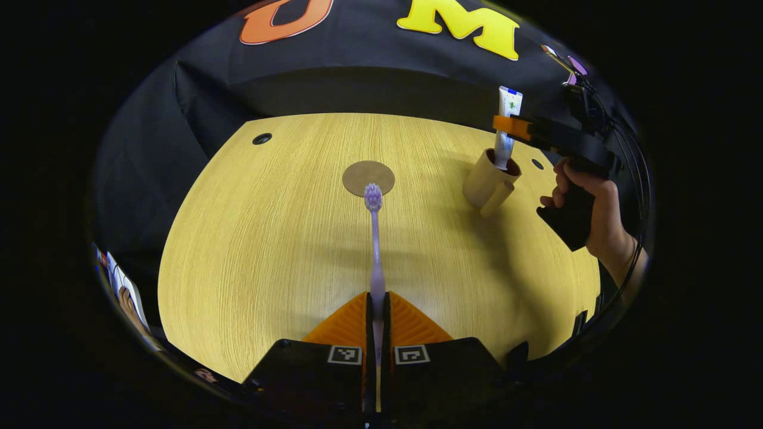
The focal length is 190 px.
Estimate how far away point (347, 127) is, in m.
0.437
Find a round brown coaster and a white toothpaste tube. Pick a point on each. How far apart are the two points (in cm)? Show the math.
Round brown coaster: at (366, 171), depth ≈ 34.4 cm
White toothpaste tube: at (504, 155), depth ≈ 23.6 cm
Offset in the image plane ≈ 21.8 cm
Depth offset = 34.4 - 23.6 = 10.8 cm
Total distance = sqrt(offset in the image plane^2 + depth offset^2) = sqrt(21.8^2 + 10.8^2) = 24.3 cm
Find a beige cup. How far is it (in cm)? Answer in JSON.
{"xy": [489, 185], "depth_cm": 27.1}
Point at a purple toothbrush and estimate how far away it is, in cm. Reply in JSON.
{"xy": [372, 194], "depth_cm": 15.8}
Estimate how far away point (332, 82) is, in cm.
38.1
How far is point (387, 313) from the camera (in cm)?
10.9
